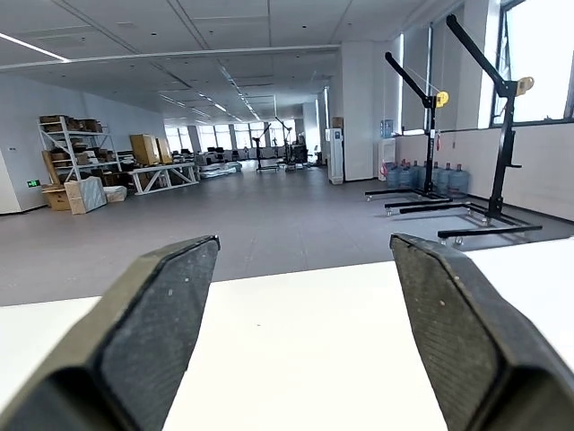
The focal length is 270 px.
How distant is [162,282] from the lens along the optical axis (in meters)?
0.065

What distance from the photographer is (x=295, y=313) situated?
1.153 feet

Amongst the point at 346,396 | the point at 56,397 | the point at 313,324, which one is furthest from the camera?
the point at 313,324

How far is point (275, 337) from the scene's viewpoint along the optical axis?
1.029 ft

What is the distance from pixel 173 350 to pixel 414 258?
0.072 meters

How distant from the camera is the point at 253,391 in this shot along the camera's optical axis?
0.247m

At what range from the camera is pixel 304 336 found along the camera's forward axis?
311mm

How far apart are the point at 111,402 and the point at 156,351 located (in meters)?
0.013

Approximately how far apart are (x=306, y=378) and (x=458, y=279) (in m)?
0.234

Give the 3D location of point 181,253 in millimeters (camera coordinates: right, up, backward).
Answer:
(-32, -7, -74)

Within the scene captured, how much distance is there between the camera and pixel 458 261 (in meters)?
0.069

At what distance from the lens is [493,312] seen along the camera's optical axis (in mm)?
56

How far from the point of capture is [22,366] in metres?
0.297

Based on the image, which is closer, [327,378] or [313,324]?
[327,378]

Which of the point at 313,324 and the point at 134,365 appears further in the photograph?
the point at 313,324

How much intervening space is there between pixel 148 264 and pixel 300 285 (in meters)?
0.365

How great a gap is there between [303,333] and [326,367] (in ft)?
0.183

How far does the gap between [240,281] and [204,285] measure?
370 millimetres

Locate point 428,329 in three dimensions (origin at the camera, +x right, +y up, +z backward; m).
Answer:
(0.036, -0.029, -0.076)

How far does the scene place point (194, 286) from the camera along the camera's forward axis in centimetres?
8.1

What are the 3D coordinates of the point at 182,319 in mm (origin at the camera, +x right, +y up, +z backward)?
(-32, -25, -74)

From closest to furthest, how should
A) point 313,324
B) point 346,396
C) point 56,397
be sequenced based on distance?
point 56,397, point 346,396, point 313,324

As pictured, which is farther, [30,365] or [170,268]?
[30,365]
